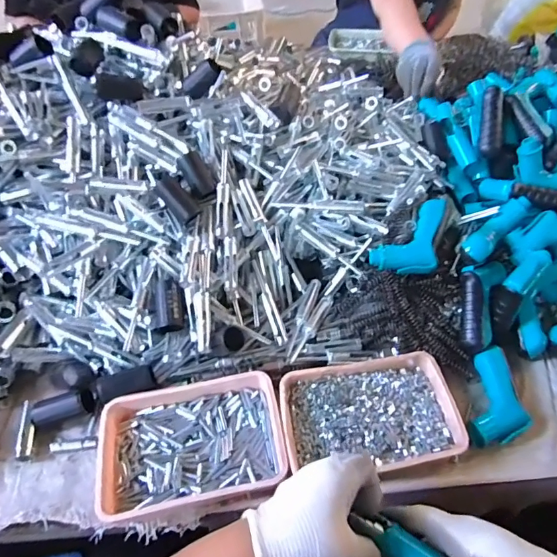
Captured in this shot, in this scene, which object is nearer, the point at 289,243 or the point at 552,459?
the point at 552,459

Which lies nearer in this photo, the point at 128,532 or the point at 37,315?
the point at 128,532

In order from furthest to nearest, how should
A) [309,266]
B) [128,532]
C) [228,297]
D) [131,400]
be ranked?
[309,266] > [228,297] > [131,400] > [128,532]

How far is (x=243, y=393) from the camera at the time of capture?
22.00 inches

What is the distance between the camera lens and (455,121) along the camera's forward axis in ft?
2.39

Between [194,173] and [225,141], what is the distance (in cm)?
8.5

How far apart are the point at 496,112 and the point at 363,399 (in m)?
0.49

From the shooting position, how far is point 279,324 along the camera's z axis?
60.1 centimetres

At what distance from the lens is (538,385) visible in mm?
565

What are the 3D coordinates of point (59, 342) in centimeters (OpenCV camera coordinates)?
(-27.9, 8.3, 59.0)

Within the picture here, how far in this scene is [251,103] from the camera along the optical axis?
69.4cm

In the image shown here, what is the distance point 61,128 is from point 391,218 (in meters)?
0.48

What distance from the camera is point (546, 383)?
56.8 centimetres

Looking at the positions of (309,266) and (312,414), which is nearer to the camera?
(312,414)

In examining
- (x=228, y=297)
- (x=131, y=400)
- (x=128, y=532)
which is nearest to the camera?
(x=128, y=532)

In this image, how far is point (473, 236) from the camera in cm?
59.7

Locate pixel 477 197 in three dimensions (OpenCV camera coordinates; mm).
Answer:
(323, -131, 706)

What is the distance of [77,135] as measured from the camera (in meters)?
0.66

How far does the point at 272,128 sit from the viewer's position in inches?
27.44

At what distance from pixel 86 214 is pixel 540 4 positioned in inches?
71.45

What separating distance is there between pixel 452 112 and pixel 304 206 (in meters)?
0.32

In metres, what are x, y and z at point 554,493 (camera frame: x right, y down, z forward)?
(0.323, 0.252, 0.487)

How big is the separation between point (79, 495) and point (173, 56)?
0.63 metres
